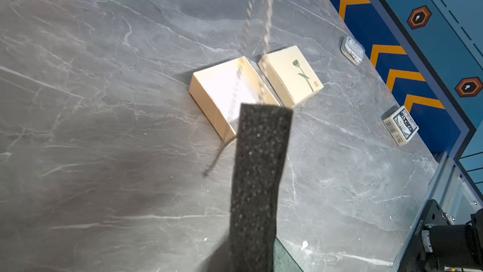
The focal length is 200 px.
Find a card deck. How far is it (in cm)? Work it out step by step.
Pixel: (401, 124)
Endpoints: (392, 113), (410, 139)
Apparent size = sqrt((410 - 392)^2 + (139 - 113)^2) = 32 px
True size: about 6.7 cm
Distance = focal length * true size / apparent size = 200 * 6.7 / 32 = 41.9 cm
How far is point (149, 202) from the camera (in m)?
0.193
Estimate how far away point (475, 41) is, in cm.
43.8
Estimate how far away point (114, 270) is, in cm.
16.5
